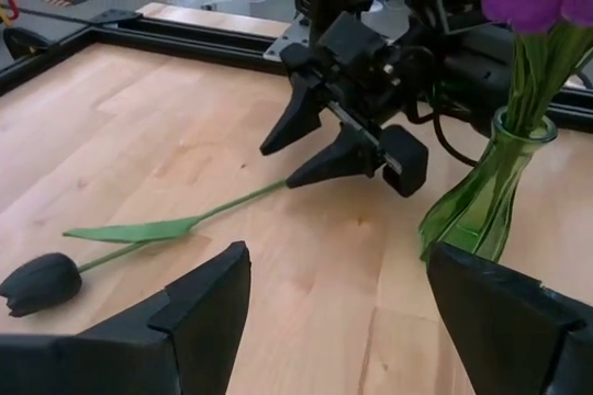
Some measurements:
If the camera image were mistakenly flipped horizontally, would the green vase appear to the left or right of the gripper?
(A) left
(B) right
(A)
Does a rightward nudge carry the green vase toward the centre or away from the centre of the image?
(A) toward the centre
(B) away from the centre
(B)
